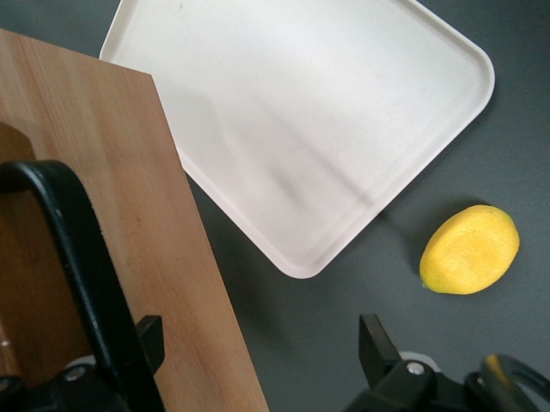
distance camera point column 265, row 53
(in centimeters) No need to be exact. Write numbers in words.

Thirty-three centimetres.

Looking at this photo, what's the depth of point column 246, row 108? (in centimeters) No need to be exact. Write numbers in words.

Thirty-five centimetres.

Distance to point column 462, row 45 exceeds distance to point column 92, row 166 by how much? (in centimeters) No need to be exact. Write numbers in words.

Ten centimetres.

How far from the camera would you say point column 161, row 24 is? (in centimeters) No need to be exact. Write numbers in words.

Thirty-eight centimetres.

